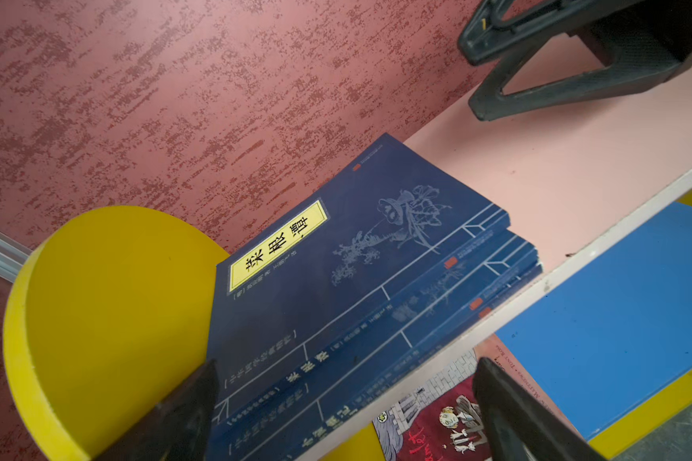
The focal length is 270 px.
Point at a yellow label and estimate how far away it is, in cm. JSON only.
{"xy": [313, 217], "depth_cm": 21.2}
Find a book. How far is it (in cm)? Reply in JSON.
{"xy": [357, 241], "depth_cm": 16.7}
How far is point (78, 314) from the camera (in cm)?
13.0
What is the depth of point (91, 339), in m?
0.128
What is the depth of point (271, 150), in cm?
45.6
